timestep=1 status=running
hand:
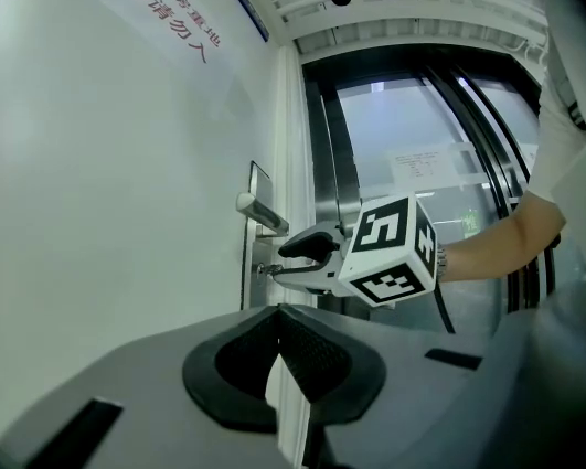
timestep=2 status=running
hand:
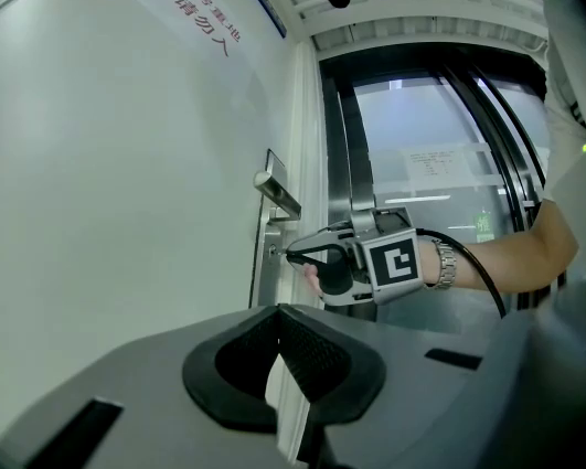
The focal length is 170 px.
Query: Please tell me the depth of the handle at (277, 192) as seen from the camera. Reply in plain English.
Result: Judging by eye, the handle at (277, 192) is 202 mm from the camera.
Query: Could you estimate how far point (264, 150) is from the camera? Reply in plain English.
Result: Relative to the camera, point (264, 150) sits at a depth of 291 mm.
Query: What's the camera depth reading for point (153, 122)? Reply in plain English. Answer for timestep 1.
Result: The picture puts point (153, 122) at a depth of 114 mm.
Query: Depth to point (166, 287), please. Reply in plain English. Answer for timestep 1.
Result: Point (166, 287) has a depth from the camera of 130 mm.
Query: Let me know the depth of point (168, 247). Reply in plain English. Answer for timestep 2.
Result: The camera sees point (168, 247) at a depth of 135 mm.
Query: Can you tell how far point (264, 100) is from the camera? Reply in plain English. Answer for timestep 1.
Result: Point (264, 100) has a depth from the camera of 354 mm.
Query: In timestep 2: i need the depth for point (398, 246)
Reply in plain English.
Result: The distance from the camera to point (398, 246) is 148 mm.
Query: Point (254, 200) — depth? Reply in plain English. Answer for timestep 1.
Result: From where the picture was taken, point (254, 200) is about 164 mm away.
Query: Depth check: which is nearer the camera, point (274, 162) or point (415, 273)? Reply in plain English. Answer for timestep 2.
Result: Point (274, 162) and point (415, 273) differ in depth, and the closer of them is point (415, 273).
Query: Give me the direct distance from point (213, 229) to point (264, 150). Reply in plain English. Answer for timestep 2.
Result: Measured in 3D, the distance from point (213, 229) to point (264, 150) is 191 mm.
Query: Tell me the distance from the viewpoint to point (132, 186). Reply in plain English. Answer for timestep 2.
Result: Relative to the camera, point (132, 186) sits at a depth of 101 mm.
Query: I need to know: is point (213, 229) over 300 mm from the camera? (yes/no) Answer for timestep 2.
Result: No.
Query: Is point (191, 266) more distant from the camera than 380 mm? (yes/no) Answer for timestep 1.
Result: No.
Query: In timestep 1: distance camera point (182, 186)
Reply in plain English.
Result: Looking through the camera, point (182, 186) is about 154 mm away.
